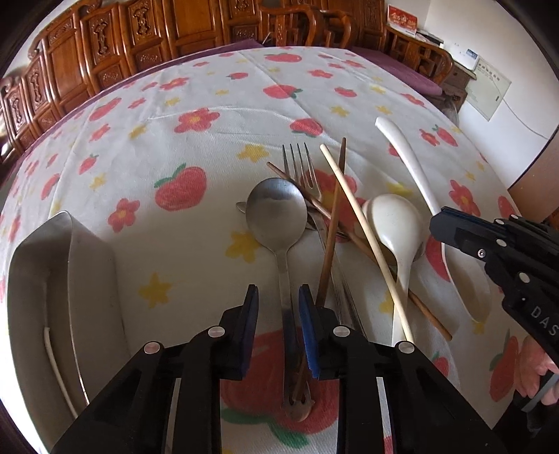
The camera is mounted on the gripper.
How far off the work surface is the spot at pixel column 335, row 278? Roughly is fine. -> Its height is 0 cm.
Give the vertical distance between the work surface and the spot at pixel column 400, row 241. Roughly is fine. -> It's 2 cm up.
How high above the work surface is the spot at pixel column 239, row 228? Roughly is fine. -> It's 0 cm up.
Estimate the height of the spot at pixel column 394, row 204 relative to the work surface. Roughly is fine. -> It's 2 cm up.
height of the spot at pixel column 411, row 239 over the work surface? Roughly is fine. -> Its height is 2 cm.
